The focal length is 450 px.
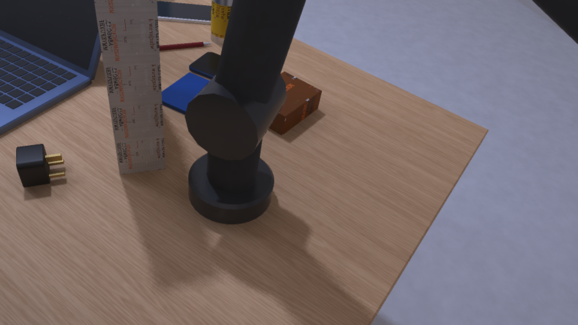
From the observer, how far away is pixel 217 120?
44.1 cm

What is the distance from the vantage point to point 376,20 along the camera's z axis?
8.581ft

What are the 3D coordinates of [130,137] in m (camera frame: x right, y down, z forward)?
(-0.189, -0.030, 0.532)

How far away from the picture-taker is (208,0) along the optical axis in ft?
3.21

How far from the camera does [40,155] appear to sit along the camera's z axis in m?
0.52

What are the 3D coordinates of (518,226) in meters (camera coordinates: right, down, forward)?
(0.789, 0.220, 1.529)

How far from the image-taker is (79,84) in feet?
2.20

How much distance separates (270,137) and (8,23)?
0.47 m

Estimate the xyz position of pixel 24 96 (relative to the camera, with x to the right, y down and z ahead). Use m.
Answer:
(-0.373, -0.093, 0.630)

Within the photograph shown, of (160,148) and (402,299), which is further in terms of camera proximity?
(402,299)

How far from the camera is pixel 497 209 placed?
1574mm

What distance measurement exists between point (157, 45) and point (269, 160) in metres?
0.23

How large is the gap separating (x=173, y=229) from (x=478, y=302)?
3.510 feet

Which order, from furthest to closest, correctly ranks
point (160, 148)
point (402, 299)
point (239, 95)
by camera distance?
point (402, 299) > point (160, 148) > point (239, 95)

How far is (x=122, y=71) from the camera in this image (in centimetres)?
47.0

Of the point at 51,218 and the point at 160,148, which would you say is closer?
the point at 51,218

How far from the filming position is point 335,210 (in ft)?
1.89

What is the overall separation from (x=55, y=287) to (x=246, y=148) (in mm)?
235

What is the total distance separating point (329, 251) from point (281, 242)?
0.191ft

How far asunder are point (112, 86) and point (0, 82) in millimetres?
285

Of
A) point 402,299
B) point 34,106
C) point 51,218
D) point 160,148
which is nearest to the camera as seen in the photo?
point 51,218

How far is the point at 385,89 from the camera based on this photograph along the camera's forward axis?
81.5 centimetres

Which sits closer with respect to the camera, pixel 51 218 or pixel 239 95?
pixel 239 95
